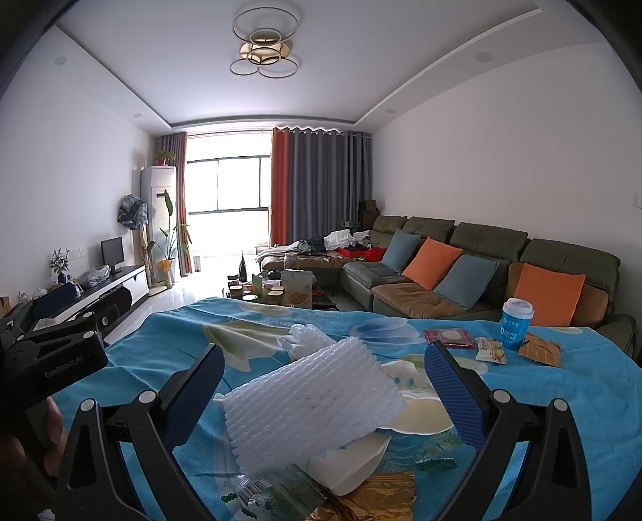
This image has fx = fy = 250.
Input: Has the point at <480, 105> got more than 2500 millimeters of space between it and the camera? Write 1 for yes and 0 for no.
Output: 0
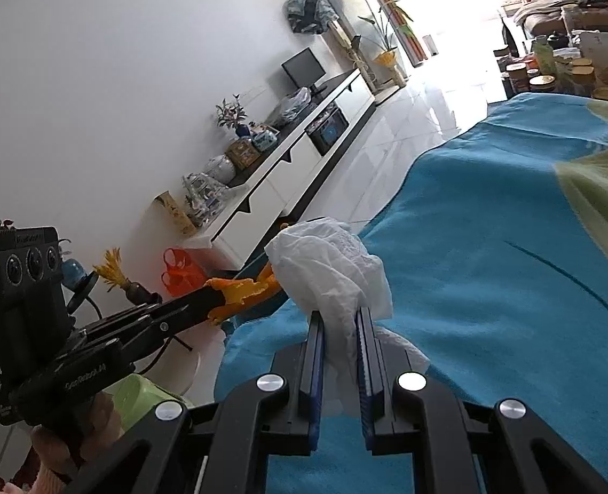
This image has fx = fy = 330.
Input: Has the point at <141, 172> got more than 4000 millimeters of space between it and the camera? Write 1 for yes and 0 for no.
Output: 0
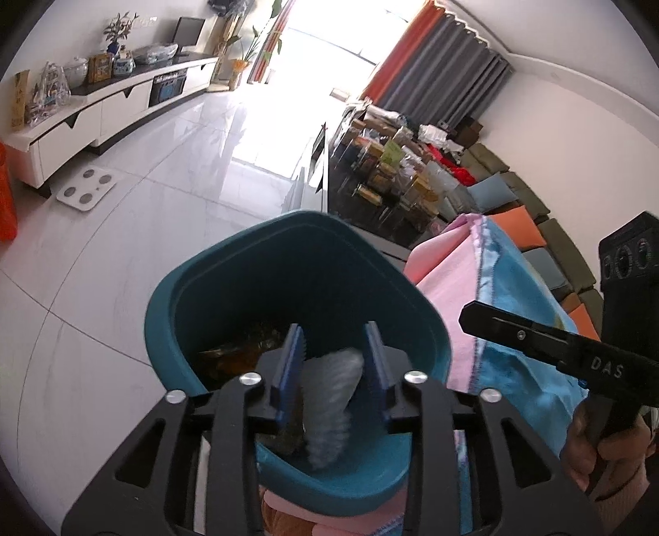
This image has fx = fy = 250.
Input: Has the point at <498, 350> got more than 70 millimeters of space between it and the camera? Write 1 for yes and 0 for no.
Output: 1
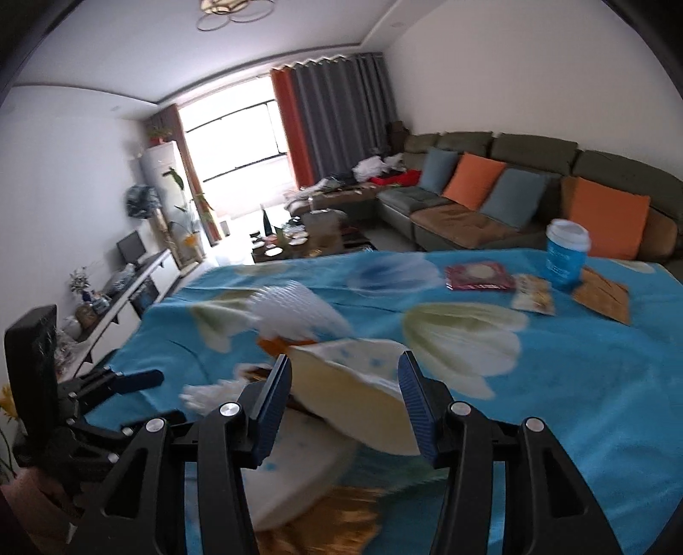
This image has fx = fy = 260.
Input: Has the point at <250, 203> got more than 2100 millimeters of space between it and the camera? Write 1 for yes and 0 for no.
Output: 1
